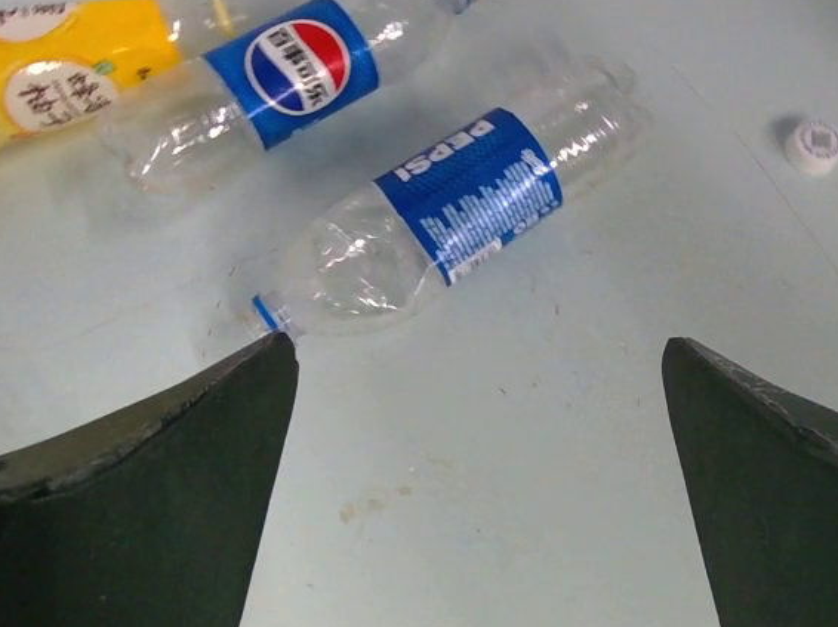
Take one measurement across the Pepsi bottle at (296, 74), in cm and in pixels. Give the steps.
Actual span ~ 5.6 cm
Opposite edges: (269, 21), (319, 120)
Span in the image = sqrt((319 - 269)**2 + (120 - 21)**2) = 111 px
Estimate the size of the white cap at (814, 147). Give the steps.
Actual span ~ 3.2 cm
Opposite edges: (796, 166), (834, 128)
Span in the image = sqrt((834 - 796)**2 + (166 - 128)**2) = 54 px
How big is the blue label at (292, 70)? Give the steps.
Actual span ~ 7.4 cm
Opposite edges: (238, 100), (360, 33)
Span in the image = sqrt((360 - 238)**2 + (100 - 33)**2) = 139 px
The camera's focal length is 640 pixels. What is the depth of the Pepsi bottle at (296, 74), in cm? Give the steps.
Depth = focal length * actual span / span in the image = 640 * 5.6 / 111 = 32.3 cm
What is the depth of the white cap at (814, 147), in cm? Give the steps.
Depth = focal length * actual span / span in the image = 640 * 3.2 / 54 = 37.9 cm
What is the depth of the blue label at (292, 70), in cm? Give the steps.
Depth = focal length * actual span / span in the image = 640 * 7.4 / 139 = 34.1 cm
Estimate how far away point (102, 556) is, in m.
0.082
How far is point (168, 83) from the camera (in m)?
0.319
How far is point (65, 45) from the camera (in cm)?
32.5
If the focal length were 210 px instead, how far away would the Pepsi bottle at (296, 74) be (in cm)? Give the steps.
Depth = focal length * actual span / span in the image = 210 * 5.6 / 111 = 10.6 cm
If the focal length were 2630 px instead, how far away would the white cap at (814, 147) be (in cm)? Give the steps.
Depth = focal length * actual span / span in the image = 2630 * 3.2 / 54 = 155.9 cm
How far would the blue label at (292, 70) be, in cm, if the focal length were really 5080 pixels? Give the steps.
Depth = focal length * actual span / span in the image = 5080 * 7.4 / 139 = 270.4 cm
